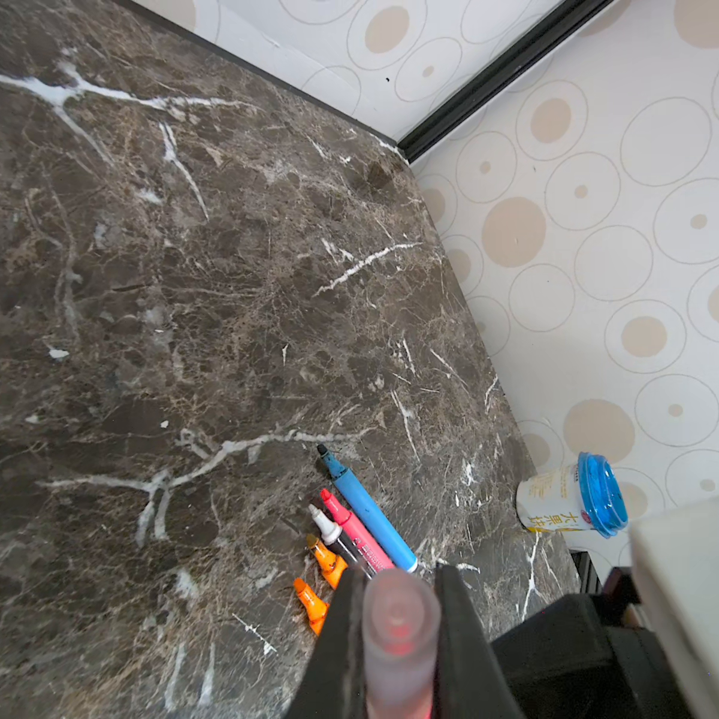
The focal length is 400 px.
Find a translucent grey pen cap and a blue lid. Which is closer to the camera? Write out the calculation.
Translucent grey pen cap: pixel (399, 603), depth ≈ 8.0 cm
Blue lid: pixel (603, 503), depth ≈ 46.8 cm
Comparison: 8.0 < 46.8
Closer: translucent grey pen cap
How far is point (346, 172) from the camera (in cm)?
47.8
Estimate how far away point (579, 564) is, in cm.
66.8
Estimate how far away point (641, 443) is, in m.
0.63
